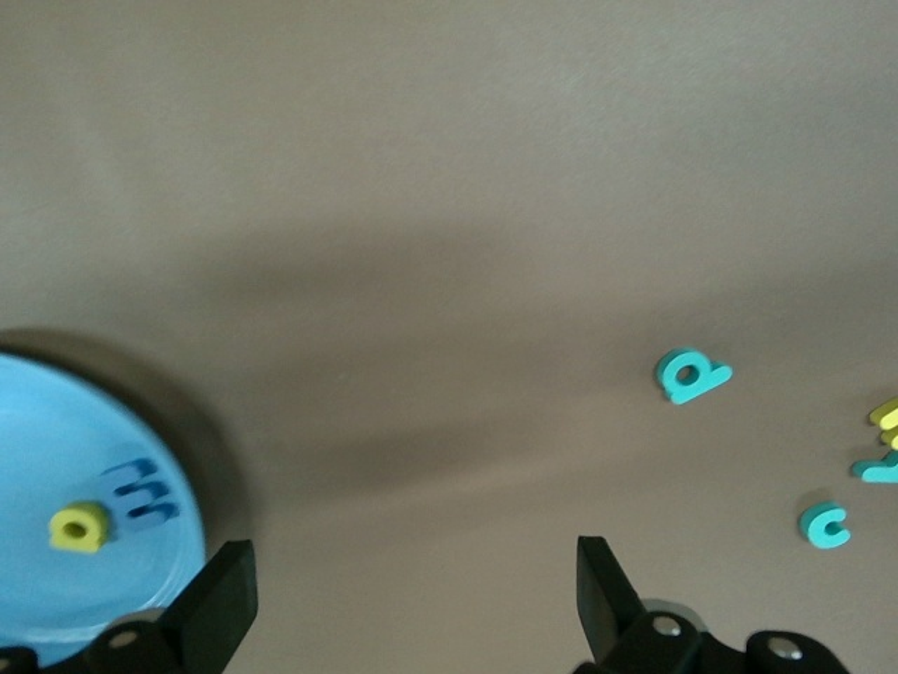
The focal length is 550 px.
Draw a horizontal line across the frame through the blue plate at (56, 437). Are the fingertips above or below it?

Below

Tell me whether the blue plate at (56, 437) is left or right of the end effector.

Left

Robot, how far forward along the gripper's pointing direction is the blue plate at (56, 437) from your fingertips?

10.8 cm

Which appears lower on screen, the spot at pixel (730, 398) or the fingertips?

The fingertips

